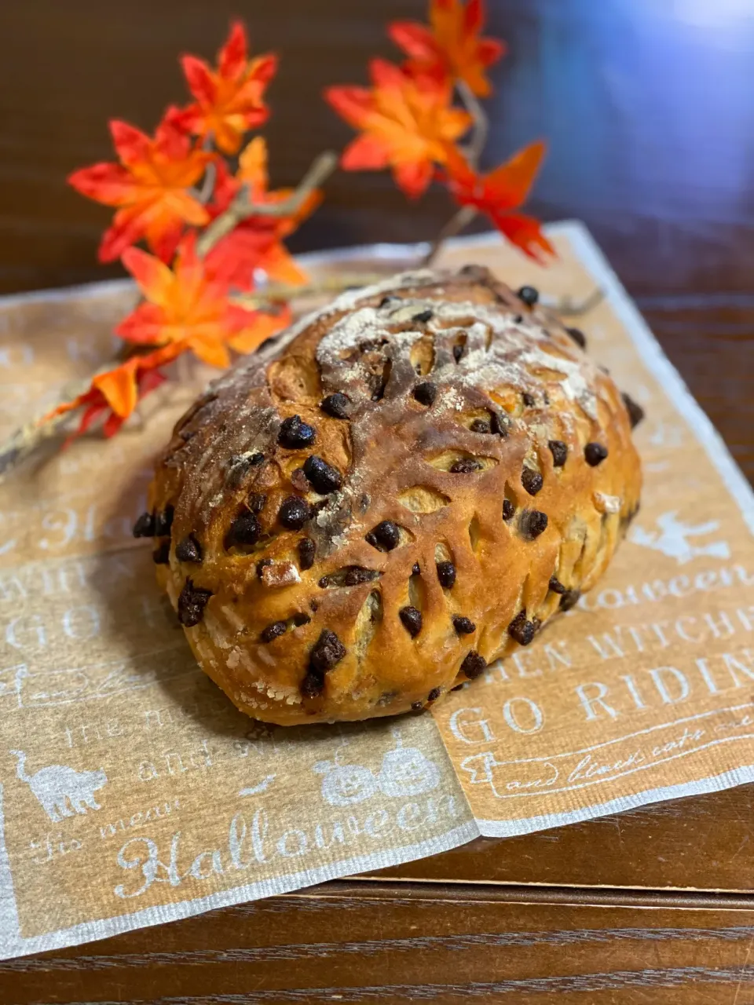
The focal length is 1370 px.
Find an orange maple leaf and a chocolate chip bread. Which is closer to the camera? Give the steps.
Orange maple leaf: pixel (190, 308), depth ≈ 53.9 cm
Chocolate chip bread: pixel (392, 499), depth ≈ 45.2 cm
Comparison: 45.2 < 53.9
Answer: chocolate chip bread
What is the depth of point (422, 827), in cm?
45.6
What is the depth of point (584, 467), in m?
0.48
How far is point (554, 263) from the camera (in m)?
0.65
